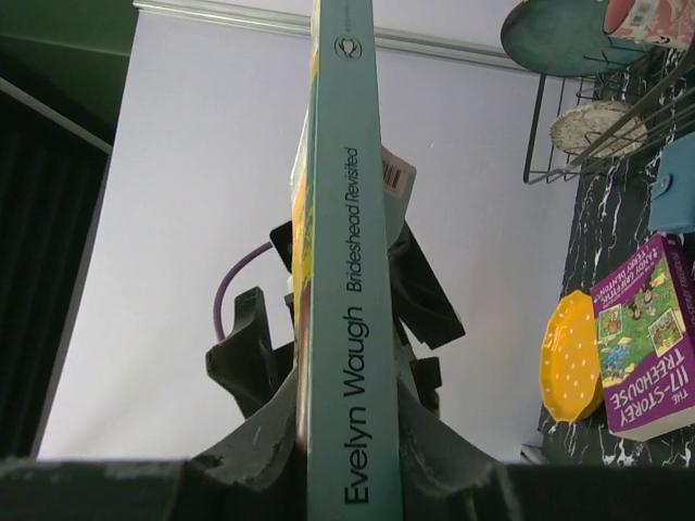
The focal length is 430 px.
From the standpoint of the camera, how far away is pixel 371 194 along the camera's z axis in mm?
104

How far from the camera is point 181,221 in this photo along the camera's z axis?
0.817 meters

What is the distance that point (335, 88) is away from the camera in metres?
0.113

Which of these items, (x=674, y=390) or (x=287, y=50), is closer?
(x=674, y=390)

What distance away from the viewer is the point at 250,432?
8.3cm

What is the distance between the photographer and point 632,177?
0.574 metres

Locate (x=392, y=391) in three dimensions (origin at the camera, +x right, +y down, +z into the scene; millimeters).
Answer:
(8, 25, 85)

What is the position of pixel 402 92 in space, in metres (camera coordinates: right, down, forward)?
(0.094, -0.321, 0.790)

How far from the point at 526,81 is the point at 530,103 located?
0.041 metres

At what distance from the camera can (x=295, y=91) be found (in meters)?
0.800

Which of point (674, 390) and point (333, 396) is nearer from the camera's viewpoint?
point (333, 396)

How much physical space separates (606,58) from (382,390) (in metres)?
0.698

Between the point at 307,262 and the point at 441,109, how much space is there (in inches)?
30.28

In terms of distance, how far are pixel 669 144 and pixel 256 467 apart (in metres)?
0.580

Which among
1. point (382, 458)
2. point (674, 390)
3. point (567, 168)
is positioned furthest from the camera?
point (567, 168)

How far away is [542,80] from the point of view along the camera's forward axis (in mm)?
680

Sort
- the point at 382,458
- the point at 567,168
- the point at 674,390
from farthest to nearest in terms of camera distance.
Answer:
the point at 567,168
the point at 674,390
the point at 382,458

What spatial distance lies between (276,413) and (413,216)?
726mm

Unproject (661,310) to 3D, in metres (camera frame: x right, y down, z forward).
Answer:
(0.310, 0.046, 0.420)

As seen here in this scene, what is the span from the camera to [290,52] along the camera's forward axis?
2.616 feet

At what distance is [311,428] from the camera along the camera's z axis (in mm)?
78

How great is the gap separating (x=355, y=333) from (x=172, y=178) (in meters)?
0.828

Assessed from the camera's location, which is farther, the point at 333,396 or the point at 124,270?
the point at 124,270
